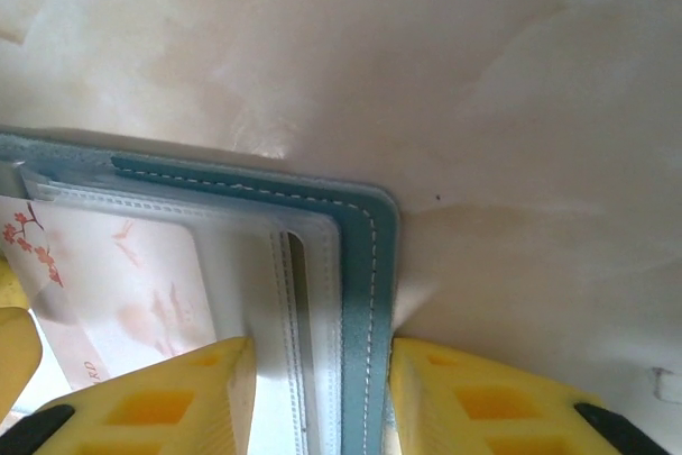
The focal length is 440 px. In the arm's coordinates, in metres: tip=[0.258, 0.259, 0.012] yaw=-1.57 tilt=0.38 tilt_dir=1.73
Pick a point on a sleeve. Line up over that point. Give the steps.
Sleeve: at (121, 287)
Where the gripper would land: (326, 357)
Gap right in the image ≈ -0.050 m
Gap up in the image ≈ 0.006 m
Image right, in the arm's axes = (cos(yaw), sin(yaw)) = (cos(-1.57), sin(-1.57)) = (0.001, -1.000)
Image up, in the arm's axes = (-sin(yaw), cos(yaw)) = (1.000, 0.001)
Move = gap right × image right + gap up × image up = -0.050 × (0.001, -1.000) + 0.006 × (1.000, 0.001) = (0.006, 0.050) m
Target = tip + move = (0.258, 0.259) + (0.006, 0.050) = (0.264, 0.309) m
Distance to move = √(0.006² + 0.050²) = 0.050 m
Already lined up (within 0.02 m)? 0.050 ≥ 0.02, so no
